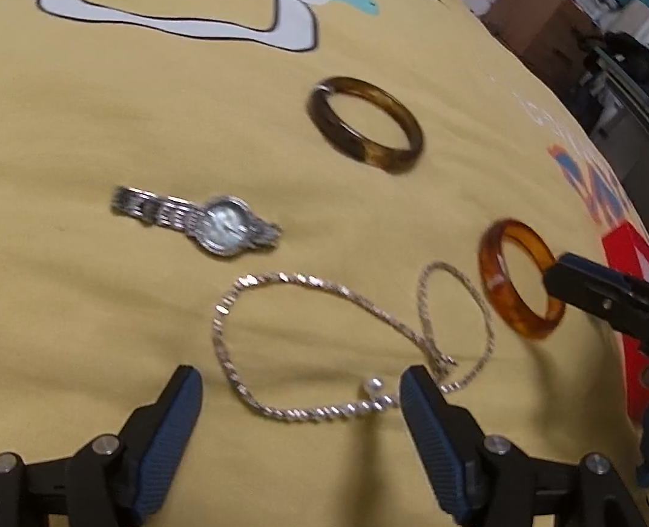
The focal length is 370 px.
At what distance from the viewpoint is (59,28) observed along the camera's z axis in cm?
16.3

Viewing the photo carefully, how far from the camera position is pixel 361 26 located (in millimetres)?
303

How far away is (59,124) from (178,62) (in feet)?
0.270

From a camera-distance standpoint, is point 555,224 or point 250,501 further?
point 555,224

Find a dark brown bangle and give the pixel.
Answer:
[364, 125]

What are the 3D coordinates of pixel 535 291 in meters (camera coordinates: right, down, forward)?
(0.133, 0.017, 0.207)

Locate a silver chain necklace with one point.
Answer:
[342,343]

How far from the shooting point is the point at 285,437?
0.375 ft

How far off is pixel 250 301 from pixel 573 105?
6.349 feet

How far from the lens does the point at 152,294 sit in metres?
0.119

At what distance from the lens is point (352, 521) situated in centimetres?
10.8

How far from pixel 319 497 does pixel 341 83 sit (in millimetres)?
224

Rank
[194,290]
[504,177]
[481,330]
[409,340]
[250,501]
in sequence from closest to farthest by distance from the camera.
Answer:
[250,501]
[194,290]
[409,340]
[481,330]
[504,177]

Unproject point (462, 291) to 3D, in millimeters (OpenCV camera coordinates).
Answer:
(70, 14, 179)

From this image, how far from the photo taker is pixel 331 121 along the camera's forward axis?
192 millimetres

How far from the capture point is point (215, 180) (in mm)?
152

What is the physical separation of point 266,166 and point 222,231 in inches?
1.72

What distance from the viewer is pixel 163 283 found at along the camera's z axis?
0.402 ft

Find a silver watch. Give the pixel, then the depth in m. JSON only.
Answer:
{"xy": [201, 220], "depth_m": 0.139}

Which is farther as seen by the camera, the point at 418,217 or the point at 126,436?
the point at 418,217
